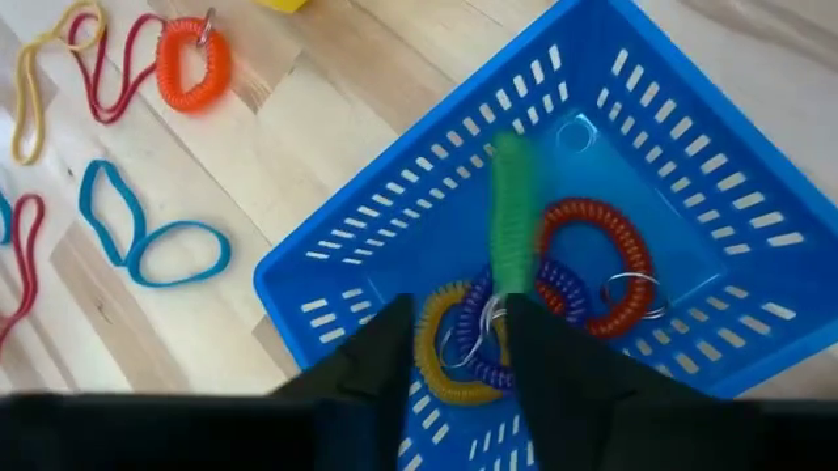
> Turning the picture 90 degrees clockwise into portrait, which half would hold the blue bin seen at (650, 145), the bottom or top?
bottom
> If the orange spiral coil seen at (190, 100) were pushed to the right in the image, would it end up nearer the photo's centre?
yes
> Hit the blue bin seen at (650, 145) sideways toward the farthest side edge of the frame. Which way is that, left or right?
left
